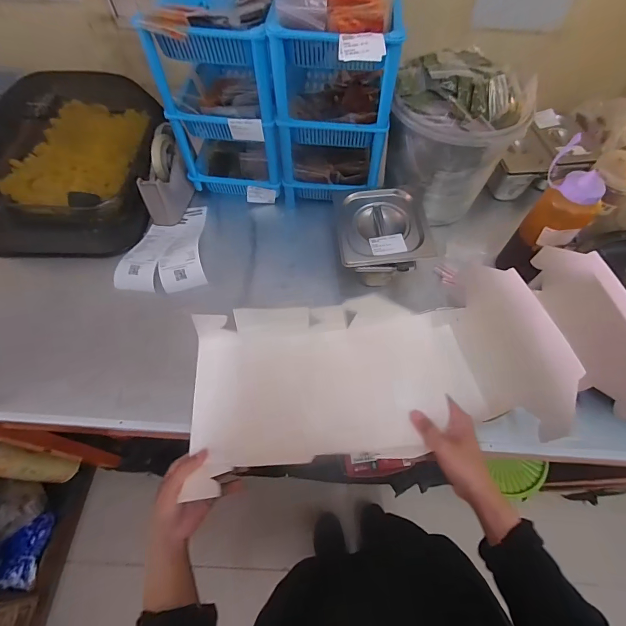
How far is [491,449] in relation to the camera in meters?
0.552

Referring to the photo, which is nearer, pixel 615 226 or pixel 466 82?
pixel 466 82

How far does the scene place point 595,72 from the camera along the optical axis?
34.87 inches

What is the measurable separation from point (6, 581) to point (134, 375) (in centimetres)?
85.7

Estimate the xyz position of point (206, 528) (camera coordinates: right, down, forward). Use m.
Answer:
(-0.348, 0.713, 1.204)

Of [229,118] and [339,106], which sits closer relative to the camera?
[229,118]

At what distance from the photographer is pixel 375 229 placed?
25.10 inches

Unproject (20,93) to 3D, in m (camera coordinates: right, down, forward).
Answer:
(-0.585, -0.441, 0.747)

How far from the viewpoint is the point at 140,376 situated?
0.630 metres

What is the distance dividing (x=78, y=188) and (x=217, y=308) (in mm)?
397

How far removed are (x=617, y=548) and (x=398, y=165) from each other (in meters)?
1.741

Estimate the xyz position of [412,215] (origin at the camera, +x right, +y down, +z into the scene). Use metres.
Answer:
(0.180, -0.175, 0.635)

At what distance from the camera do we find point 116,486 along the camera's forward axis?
4.268 ft

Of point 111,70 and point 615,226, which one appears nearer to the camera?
point 615,226

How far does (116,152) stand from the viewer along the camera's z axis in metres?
0.832

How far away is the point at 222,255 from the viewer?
717 millimetres

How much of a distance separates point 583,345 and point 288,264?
0.523 metres

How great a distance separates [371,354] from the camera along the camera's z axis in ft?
1.710

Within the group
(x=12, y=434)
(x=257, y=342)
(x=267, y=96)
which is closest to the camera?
(x=257, y=342)

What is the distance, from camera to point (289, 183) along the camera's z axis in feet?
2.396

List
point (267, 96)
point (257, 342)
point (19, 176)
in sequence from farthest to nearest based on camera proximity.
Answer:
point (19, 176) > point (267, 96) > point (257, 342)

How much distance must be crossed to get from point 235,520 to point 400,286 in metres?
1.042

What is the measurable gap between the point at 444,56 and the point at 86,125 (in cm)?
79.7
